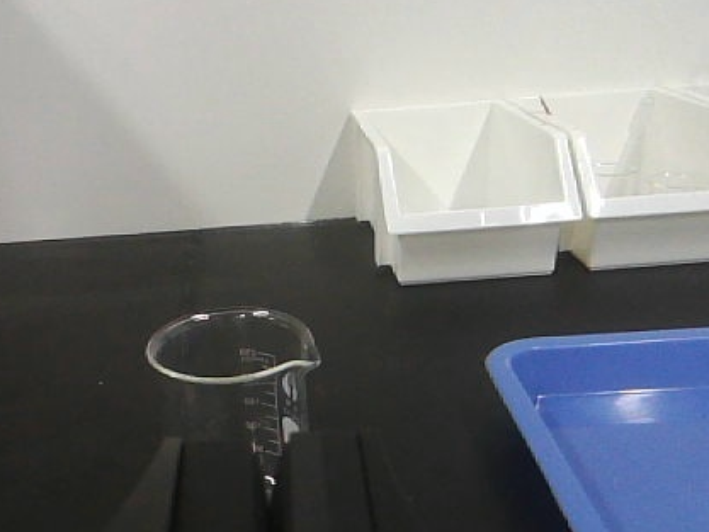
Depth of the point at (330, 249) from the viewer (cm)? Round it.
81cm

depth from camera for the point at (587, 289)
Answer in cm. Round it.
69cm

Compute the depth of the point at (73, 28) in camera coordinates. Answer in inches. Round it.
32in

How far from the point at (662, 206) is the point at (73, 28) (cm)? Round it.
56cm

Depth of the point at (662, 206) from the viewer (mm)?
689mm

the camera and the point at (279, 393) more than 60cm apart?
no

